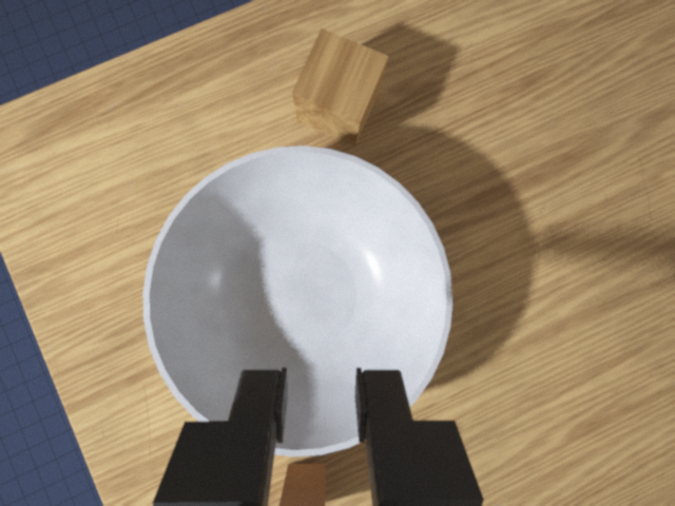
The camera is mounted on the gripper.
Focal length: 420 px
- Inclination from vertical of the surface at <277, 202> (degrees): 45°
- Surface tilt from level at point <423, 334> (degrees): 61°
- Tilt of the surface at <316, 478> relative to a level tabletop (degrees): 90°
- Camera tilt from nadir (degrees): 5°
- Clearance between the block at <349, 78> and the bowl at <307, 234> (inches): 1 inch
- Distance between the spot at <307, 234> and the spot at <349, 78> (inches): 4 inches
